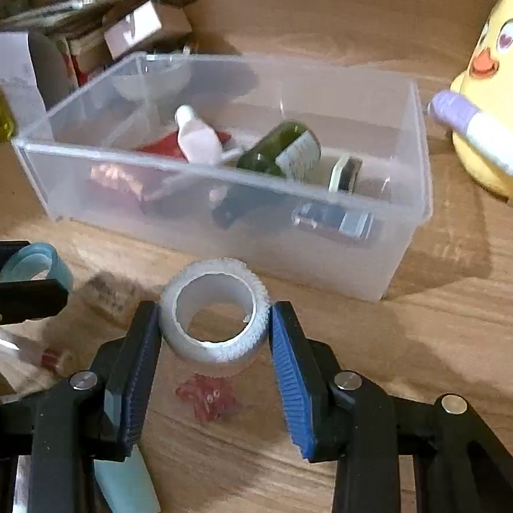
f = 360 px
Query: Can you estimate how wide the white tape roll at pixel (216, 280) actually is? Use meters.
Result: 0.038 meters
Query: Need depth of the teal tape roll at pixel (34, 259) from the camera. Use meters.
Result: 0.177 meters
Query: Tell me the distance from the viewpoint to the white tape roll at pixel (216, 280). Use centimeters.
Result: 12.9 centimeters
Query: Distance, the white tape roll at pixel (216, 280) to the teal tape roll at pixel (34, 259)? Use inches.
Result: 4.3 inches
